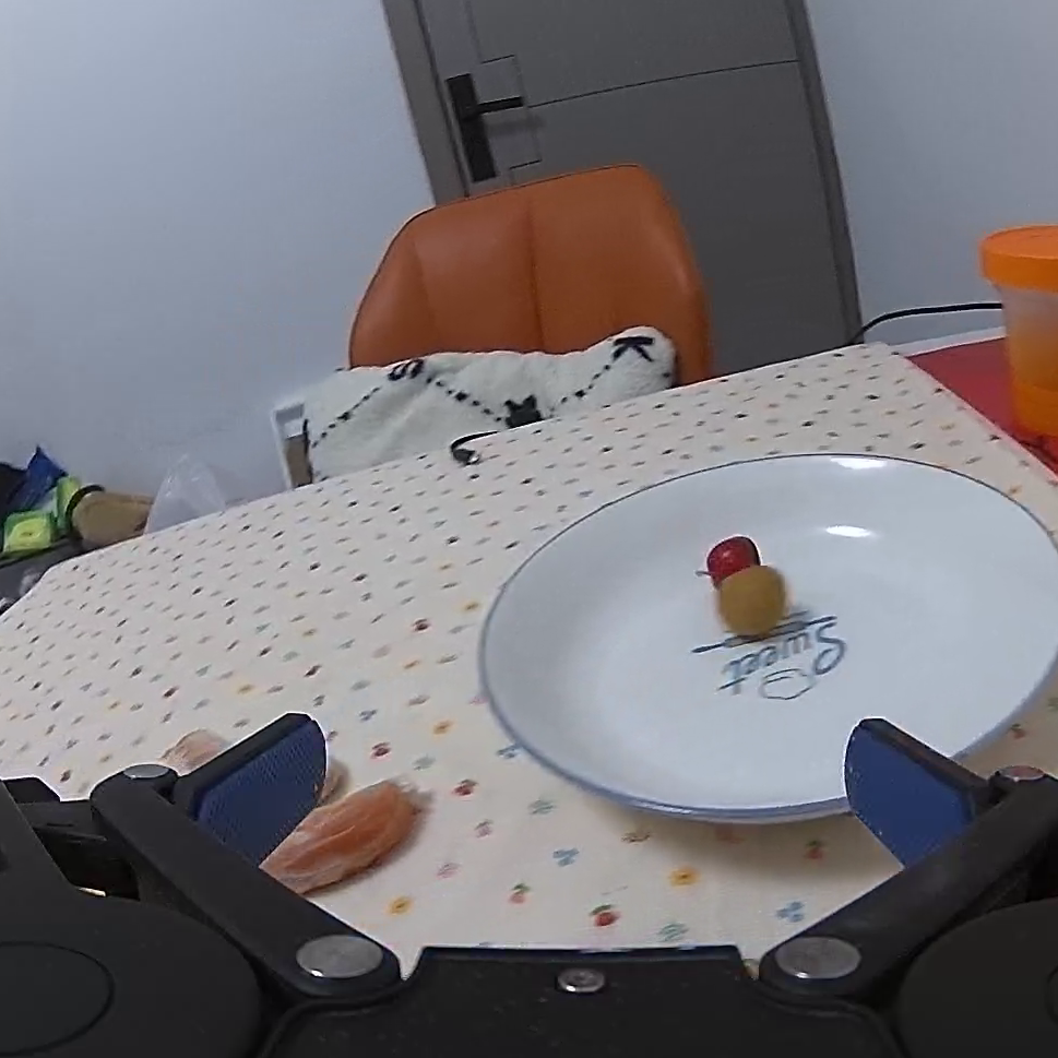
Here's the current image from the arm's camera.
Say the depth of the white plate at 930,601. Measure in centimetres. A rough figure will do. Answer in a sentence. The white plate at 930,601 lies at roughly 29 cm from the camera.
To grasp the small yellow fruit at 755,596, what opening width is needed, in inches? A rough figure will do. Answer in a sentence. The estimated width of the small yellow fruit at 755,596 is 1 in.
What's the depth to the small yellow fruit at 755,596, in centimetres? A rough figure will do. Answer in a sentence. In this image, the depth of the small yellow fruit at 755,596 is roughly 30 cm.
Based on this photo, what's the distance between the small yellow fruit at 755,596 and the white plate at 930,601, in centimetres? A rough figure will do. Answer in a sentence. The straight-line distance between the small yellow fruit at 755,596 and the white plate at 930,601 is 7 cm.
